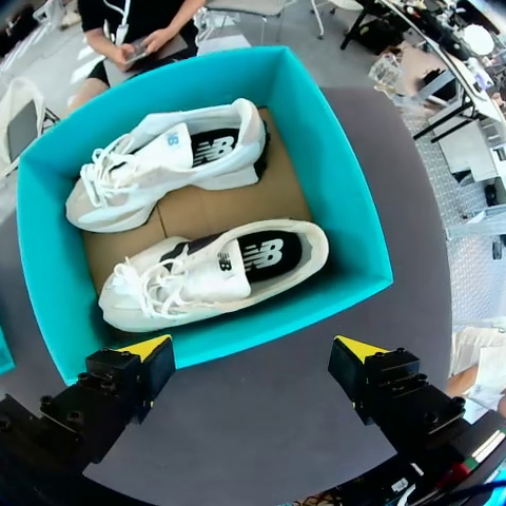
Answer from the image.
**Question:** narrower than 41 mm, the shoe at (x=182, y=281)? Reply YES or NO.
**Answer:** NO

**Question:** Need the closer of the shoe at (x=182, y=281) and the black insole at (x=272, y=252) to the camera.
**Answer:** The shoe

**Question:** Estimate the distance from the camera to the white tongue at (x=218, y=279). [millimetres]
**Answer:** Around 201 mm

